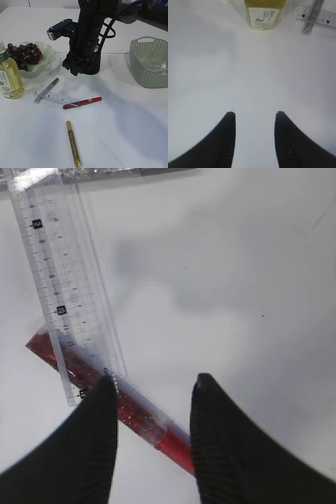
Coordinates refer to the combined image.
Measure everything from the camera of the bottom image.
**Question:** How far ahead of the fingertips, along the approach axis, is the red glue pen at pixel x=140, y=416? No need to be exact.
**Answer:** Roughly 3 inches.

